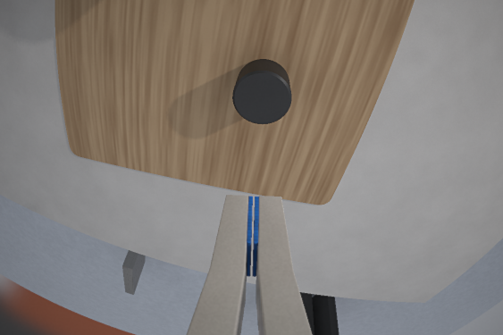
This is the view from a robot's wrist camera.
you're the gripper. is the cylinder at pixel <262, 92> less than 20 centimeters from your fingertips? yes
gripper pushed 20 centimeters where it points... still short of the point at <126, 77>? no
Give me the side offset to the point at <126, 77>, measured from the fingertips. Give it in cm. left by 10.3
